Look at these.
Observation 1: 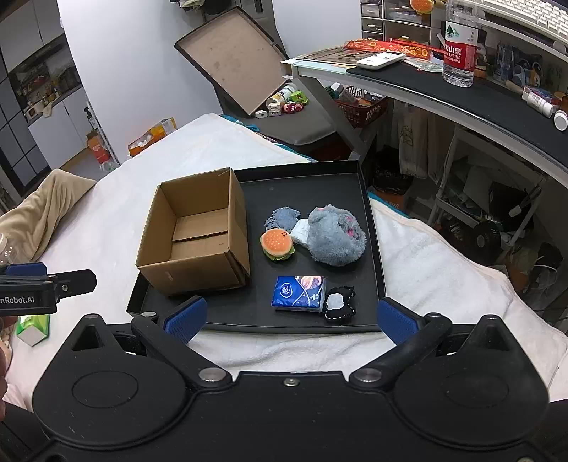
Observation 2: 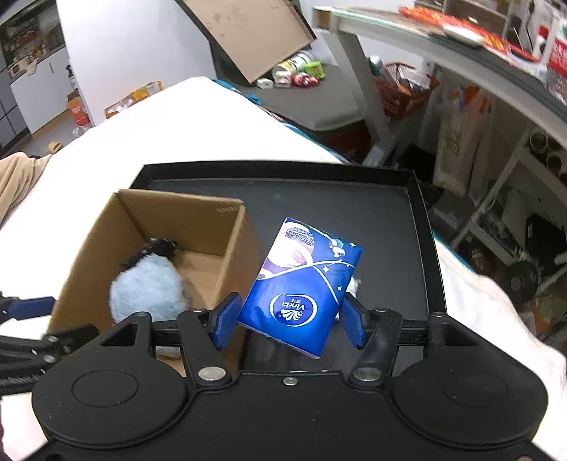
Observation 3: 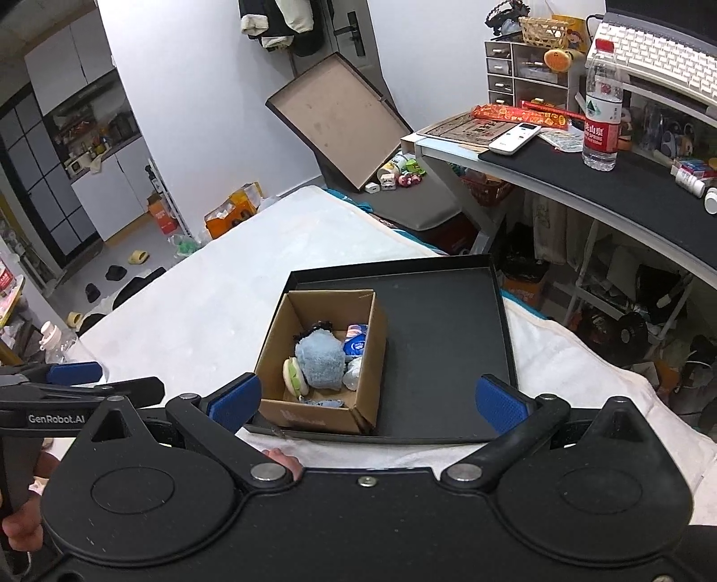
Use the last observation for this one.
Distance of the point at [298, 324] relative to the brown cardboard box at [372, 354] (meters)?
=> 0.177 meters
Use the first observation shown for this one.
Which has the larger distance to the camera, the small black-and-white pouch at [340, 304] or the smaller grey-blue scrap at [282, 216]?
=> the smaller grey-blue scrap
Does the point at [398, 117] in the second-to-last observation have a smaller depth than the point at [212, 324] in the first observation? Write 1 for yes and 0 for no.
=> 0
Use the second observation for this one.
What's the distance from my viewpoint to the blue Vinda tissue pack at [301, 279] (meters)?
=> 0.134 meters
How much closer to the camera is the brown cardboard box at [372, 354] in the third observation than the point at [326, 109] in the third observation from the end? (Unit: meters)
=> 0.177 meters
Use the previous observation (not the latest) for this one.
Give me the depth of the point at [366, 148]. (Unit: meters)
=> 0.746 meters
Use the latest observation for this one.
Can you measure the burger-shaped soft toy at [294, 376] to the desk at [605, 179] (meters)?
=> 0.572 meters
